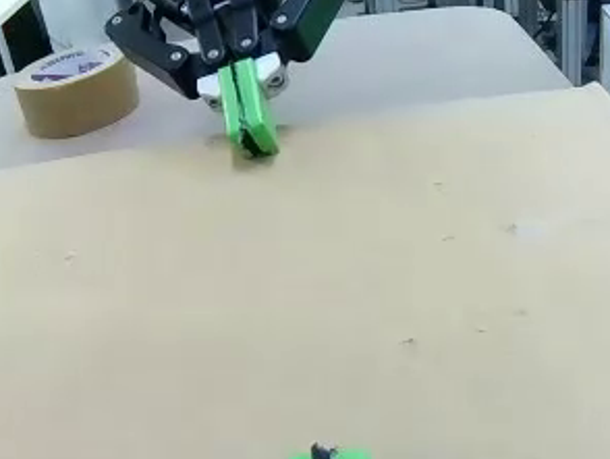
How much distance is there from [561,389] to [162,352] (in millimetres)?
110

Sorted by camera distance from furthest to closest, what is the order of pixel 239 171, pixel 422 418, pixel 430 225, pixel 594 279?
pixel 239 171 > pixel 430 225 > pixel 594 279 > pixel 422 418

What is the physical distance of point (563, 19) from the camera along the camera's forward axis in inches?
81.21

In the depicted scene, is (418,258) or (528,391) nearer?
(528,391)

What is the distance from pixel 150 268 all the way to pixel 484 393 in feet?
0.406

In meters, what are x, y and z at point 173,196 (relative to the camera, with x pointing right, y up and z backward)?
(-0.052, 0.014, -0.292)

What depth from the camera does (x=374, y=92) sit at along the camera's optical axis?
0.619m

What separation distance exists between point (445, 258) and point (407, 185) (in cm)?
4.8

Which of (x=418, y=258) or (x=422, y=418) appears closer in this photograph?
(x=422, y=418)

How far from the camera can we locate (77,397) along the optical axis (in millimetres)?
197

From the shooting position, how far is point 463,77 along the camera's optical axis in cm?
62.4

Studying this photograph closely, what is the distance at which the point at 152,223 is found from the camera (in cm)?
27.6

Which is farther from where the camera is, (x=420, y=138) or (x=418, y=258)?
(x=420, y=138)

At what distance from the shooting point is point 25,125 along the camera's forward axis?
656 mm

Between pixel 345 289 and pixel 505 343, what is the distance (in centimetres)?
5.4

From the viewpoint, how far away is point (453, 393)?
0.600 ft

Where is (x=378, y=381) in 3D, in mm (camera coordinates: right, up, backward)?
(19, -39, -190)

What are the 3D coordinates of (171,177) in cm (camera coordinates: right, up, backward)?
(-5.5, 2.2, -30.5)

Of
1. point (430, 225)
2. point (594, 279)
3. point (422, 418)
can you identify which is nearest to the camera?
point (422, 418)

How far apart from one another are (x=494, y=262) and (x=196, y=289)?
9.5cm

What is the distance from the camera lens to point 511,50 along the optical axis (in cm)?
66.5

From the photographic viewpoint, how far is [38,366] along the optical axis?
8.30 inches

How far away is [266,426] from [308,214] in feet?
0.331
